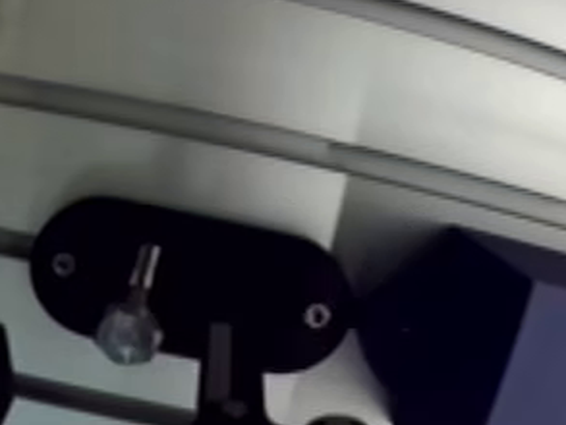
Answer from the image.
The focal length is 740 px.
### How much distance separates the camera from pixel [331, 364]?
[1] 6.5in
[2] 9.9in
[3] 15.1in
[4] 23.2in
[2] 9.9in

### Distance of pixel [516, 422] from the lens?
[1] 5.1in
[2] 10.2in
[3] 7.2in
[3] 7.2in

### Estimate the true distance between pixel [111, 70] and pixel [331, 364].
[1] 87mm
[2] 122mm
[2] 122mm

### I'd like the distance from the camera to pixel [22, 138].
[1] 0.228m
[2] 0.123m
[1] 0.228m

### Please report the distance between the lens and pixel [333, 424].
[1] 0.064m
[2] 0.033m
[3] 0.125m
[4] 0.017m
[3] 0.125m

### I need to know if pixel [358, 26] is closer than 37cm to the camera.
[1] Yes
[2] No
[1] Yes

